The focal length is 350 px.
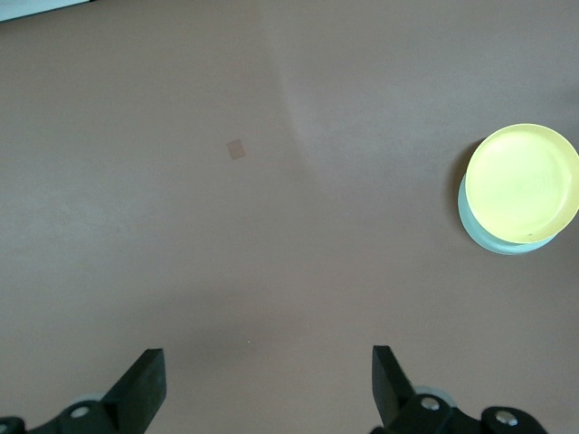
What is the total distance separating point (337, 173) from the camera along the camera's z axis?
0.570 metres

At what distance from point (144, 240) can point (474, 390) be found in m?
0.607

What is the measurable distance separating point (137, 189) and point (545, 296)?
2.293 feet

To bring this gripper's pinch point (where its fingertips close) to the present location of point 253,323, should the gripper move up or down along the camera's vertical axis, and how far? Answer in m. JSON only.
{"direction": "down", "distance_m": 0.108}

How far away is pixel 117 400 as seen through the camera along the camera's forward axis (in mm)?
114

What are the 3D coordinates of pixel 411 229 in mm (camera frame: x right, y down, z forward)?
(195, 14, 575)

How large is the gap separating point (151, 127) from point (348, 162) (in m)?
0.325

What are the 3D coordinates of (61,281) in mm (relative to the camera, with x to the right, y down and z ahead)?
(-384, 101, 579)

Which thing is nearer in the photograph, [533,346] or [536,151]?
[536,151]

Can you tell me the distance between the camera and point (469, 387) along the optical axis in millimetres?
587

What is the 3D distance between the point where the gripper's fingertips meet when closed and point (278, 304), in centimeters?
42.3

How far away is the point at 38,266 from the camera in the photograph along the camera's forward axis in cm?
57.8

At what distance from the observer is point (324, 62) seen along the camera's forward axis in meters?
0.561

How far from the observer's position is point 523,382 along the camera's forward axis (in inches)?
23.08

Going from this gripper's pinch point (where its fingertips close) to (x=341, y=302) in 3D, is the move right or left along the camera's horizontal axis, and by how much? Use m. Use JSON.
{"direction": "right", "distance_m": 0.092}

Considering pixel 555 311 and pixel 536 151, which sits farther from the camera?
pixel 555 311

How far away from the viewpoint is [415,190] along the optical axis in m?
0.572

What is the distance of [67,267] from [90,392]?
21.7 centimetres

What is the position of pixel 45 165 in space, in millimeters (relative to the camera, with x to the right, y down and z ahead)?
(-405, -90, 570)

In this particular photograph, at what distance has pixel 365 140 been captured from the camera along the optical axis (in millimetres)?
567

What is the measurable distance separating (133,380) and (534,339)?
0.668 metres

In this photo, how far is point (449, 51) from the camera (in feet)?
1.836

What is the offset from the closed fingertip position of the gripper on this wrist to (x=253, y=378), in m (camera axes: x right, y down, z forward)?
(-0.054, 0.203, 0.423)

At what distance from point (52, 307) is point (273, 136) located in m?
0.467
